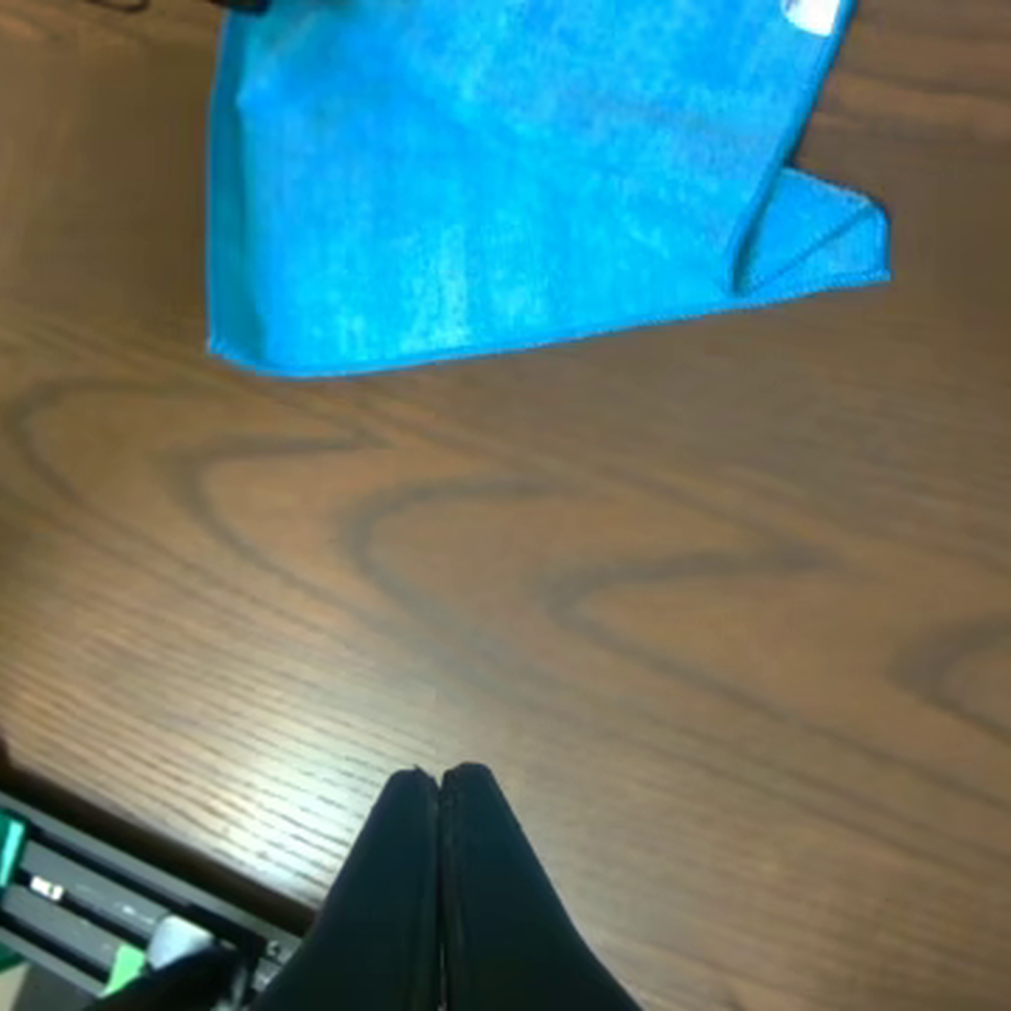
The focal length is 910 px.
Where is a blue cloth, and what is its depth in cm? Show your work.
Location: (506, 183)
Opposite edges: (212, 188), (835, 188)
Size in the image = 835 - 212 = 623 px
Actual size ~ 29.1 cm
Distance = focal length * actual size / size in the image = 910 * 29.1 / 623 = 42.5 cm
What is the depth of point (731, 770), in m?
0.35
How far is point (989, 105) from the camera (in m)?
0.36
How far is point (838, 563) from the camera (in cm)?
35.0
